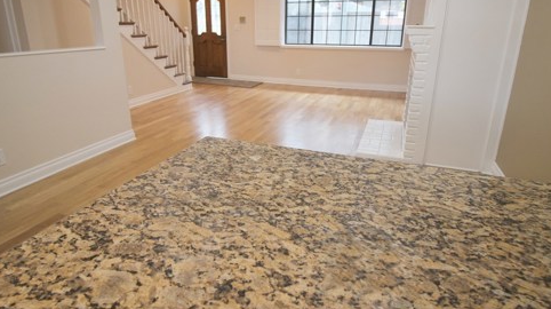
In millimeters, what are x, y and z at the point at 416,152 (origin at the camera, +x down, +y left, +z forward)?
(-21, -1296, 3151)

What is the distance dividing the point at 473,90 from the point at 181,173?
2.75 meters

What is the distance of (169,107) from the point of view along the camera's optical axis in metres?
5.34

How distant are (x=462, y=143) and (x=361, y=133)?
4.58ft

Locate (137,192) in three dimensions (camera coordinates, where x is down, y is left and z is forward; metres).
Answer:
(0.09, 0.33, 0.80)

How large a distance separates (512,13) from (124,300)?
314cm

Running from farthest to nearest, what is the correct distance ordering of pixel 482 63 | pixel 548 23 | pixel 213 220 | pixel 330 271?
pixel 482 63 → pixel 548 23 → pixel 213 220 → pixel 330 271

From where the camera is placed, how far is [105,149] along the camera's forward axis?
3.49 metres

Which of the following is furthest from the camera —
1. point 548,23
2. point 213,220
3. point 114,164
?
point 114,164

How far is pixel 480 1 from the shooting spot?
258 centimetres

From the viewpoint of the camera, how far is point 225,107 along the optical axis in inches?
214

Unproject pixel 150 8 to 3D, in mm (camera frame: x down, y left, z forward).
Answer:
(-2442, 2097, 5491)

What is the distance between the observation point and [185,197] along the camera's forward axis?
78 centimetres

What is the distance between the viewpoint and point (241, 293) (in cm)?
51

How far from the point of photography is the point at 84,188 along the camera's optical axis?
2.79 metres

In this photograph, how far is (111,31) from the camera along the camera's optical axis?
3294mm

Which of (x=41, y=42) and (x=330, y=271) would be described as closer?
(x=330, y=271)

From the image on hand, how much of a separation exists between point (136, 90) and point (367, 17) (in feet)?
14.8

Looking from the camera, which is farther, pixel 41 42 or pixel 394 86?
pixel 394 86

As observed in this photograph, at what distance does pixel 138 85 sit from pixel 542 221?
218 inches

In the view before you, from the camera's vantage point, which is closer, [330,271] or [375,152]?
[330,271]

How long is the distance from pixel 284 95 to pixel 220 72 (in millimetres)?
2391

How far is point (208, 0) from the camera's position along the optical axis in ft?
24.3
